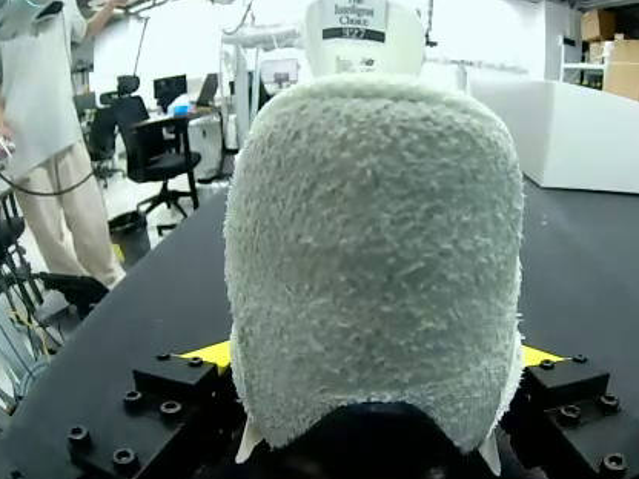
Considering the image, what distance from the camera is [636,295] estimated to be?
14.3 cm

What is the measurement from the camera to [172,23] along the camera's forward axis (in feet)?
12.804

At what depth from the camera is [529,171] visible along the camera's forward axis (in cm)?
37.6

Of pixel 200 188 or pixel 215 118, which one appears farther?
pixel 215 118

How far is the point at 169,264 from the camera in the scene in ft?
0.764

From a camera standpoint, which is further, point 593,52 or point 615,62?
point 593,52

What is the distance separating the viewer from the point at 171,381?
7.1cm

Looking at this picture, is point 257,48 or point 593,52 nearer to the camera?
point 257,48

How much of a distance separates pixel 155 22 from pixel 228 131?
381.5cm

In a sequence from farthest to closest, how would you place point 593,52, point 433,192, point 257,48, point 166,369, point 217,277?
point 593,52, point 257,48, point 217,277, point 166,369, point 433,192

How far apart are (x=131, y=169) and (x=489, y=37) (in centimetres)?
447.0

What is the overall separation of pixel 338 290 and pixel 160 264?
0.222 m

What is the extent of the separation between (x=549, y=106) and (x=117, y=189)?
376.5 centimetres

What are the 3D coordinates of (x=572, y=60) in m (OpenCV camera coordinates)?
(3.631, -2.687, 3.179)

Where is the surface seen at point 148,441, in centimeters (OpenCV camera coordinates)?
(-3.8, 4.2, 5.1)

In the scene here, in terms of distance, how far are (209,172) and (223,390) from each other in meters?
2.151

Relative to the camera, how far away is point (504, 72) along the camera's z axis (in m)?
3.333

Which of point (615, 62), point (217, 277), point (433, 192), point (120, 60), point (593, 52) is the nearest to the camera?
point (433, 192)

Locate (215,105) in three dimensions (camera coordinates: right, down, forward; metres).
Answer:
(-0.756, -0.918, 2.068)

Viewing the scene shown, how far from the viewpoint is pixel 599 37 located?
7.943ft

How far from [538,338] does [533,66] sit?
5.036 m

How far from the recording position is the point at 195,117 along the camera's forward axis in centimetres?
175.5

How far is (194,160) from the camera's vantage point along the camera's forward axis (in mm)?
2187
